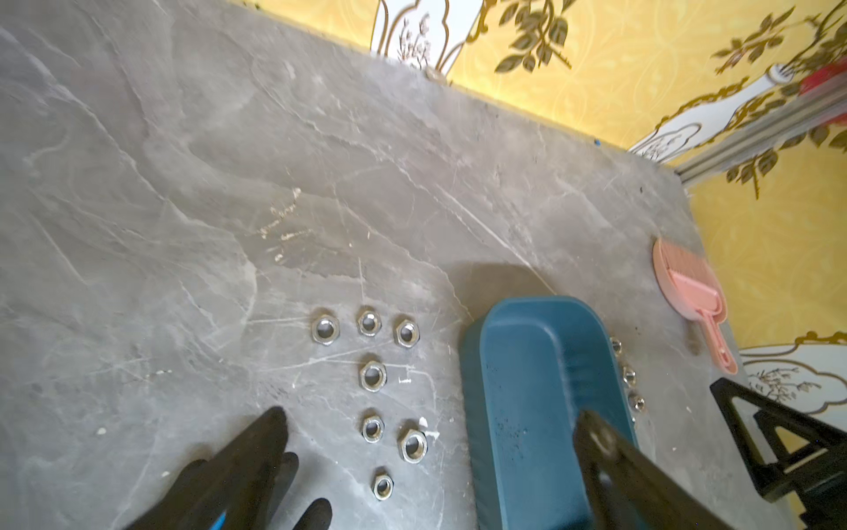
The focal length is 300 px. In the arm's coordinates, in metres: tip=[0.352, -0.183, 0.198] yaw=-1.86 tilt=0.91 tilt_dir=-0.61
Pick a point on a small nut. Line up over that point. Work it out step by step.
Small nut: at (413, 442)
Where the gripper would land: (342, 397)
Error right in the picture ~ 0.068 m
Error up in the picture ~ -0.037 m
Picture right, in the arm's axes = (cos(yaw), sin(yaw)) = (cos(-1.86), sin(-1.86)) = (-0.285, -0.958)
Picture up, in the arm's axes = (-sin(yaw), cos(yaw)) = (0.958, -0.285)
Move = error right * picture right + error up * picture up = 0.068 * (-0.285, -0.958) + (-0.037) * (0.958, -0.285) = (-0.055, -0.055) m
New position = tip + move = (0.352, -0.183) + (-0.055, -0.055) = (0.297, -0.238) m
Length of the move = sqrt((-0.055)**2 + (-0.055)**2) = 0.078 m
Lined up already (within 0.02 m)? 0.078 >= 0.02, so no
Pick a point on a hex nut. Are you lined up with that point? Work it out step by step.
Hex nut: at (324, 326)
Where the gripper would land: (342, 397)
Error right in the picture ~ -0.021 m
Error up in the picture ~ 0.057 m
Picture right, in the arm's axes = (cos(yaw), sin(yaw)) = (cos(-1.86), sin(-1.86)) = (-0.285, -0.958)
Picture up, in the arm's axes = (-sin(yaw), cos(yaw)) = (0.958, -0.285)
Move = error right * picture right + error up * picture up = -0.021 * (-0.285, -0.958) + 0.057 * (0.958, -0.285) = (0.061, 0.004) m
New position = tip + move = (0.352, -0.183) + (0.061, 0.004) = (0.413, -0.179) m
Length of the move = sqrt(0.061**2 + 0.004**2) = 0.061 m
Lined up (within 0.02 m)? 0.061 >= 0.02, so no
